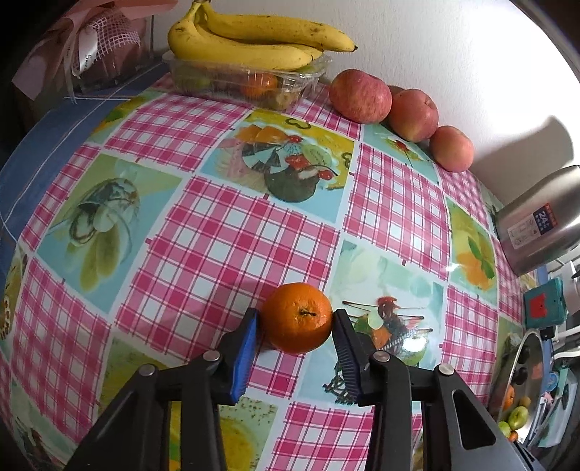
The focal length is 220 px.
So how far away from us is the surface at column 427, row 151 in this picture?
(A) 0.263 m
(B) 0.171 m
A
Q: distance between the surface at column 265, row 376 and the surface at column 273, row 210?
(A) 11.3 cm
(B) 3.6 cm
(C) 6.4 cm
A
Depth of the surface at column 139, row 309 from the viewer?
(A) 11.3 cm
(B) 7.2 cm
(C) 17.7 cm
A
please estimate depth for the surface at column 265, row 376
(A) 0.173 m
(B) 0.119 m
B
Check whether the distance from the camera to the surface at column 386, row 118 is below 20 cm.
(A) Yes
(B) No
B
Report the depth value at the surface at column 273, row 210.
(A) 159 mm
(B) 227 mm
A
